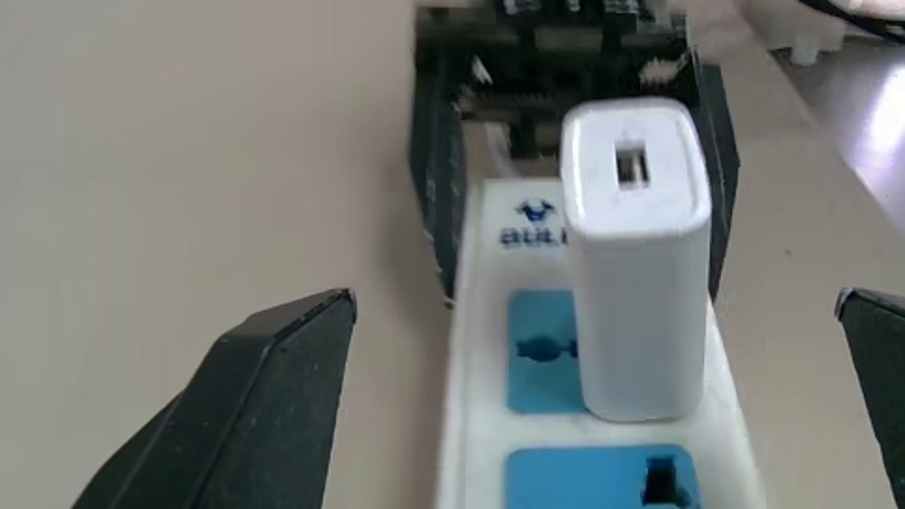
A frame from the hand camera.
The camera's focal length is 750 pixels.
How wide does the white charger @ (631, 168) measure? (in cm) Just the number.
2.2
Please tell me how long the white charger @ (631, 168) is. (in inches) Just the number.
2.2
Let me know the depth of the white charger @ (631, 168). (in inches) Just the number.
4.8
